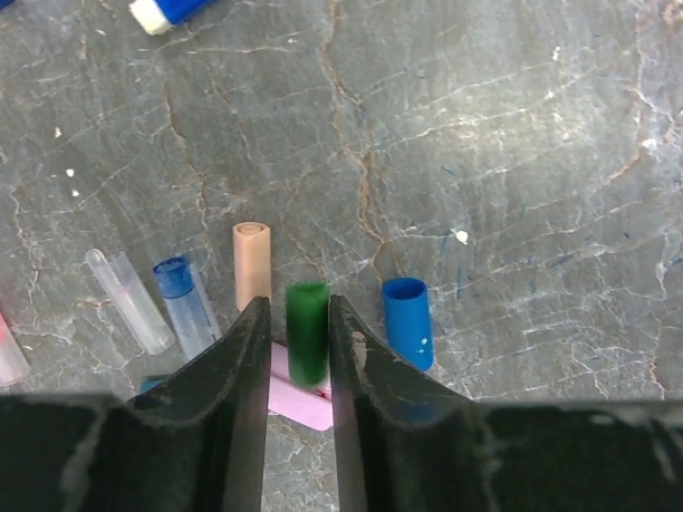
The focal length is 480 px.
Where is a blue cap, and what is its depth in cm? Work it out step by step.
Location: (407, 321)
Opposite edges: (384, 326), (431, 323)
Apparent span = sqrt((431 - 384)^2 + (326 - 323)^2) = 47 px
Real span: about 1.5 cm
Depth = focal length * real span / apparent span = 480 * 1.5 / 47 = 15.3 cm
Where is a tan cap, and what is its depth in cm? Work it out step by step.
Location: (250, 262)
Opposite edges: (234, 266), (270, 265)
Apparent span = sqrt((270 - 234)^2 + (266 - 265)^2) = 36 px
Real span: about 1.2 cm
Depth = focal length * real span / apparent span = 480 * 1.2 / 36 = 16.0 cm
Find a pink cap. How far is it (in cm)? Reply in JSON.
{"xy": [299, 401], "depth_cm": 17.3}
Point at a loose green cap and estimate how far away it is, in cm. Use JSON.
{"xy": [306, 331], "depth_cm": 14.7}
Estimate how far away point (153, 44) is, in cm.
14.1
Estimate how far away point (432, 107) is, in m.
0.140
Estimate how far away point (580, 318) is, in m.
0.165
